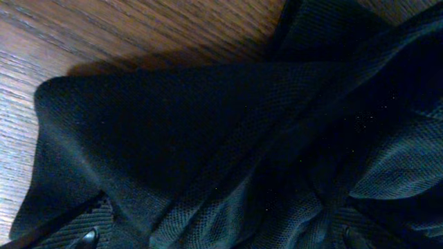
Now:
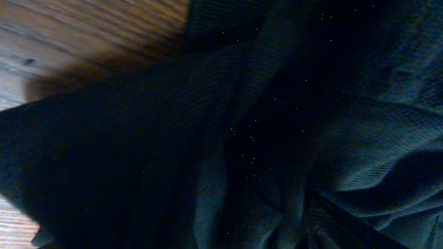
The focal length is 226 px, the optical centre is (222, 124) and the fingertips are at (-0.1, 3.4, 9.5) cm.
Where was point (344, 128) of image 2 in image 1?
[411, 145]
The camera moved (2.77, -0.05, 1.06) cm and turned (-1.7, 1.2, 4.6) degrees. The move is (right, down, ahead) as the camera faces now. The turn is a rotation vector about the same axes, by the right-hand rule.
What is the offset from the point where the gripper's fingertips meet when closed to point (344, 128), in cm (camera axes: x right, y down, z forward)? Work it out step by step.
In image 1: (411, 145)
Lens distortion: small
Corrected for the turn = (411, 145) rotated by (1.7, -1.2, -4.6) degrees = (404, 123)
Parallax in x = 404 - 344 = 60 px
Pixels from centre = 404 - 222 = 182 px
Depth = (focal length * move right - pixels from centre * move ahead) / parallax = (226 * 2.77 - 182 * 1.06) / 60 = (626.02 - 192.92) / 60 = 433.1 / 60 = 7.2 cm
Right of the camera = (x - centre x) * depth / focal length = (344 - 222) * 7.2 / 226 = 3.9 cm
Down from the camera = (y - centre y) * depth / focal length = (128 - 124) * 7.2 / 226 = 0.1 cm
From the fingertips = (right, down, depth) - fingertips = (3.9, 0.1, 7.2) - (-0.1, 3.4, 9.5) = (4.0, -3.3, -2.3) cm
If I closed now, would that point be between the fingertips? no
